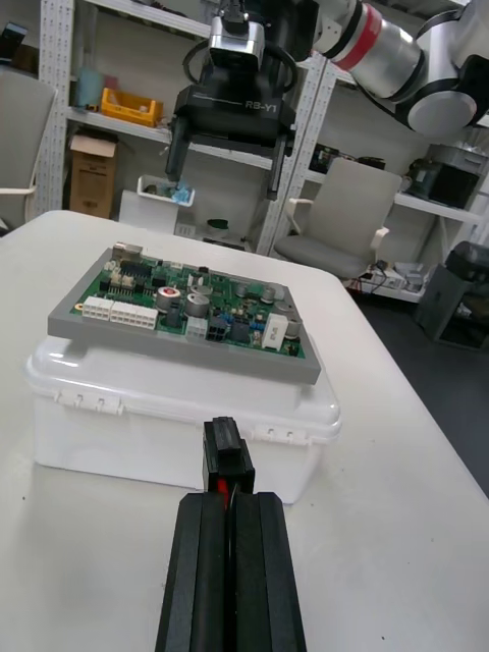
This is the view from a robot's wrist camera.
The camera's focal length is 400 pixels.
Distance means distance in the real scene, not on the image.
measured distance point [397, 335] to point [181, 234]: 5.4 ft
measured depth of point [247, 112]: 1.2 ft
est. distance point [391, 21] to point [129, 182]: 6.7 ft
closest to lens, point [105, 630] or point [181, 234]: Point [105, 630]
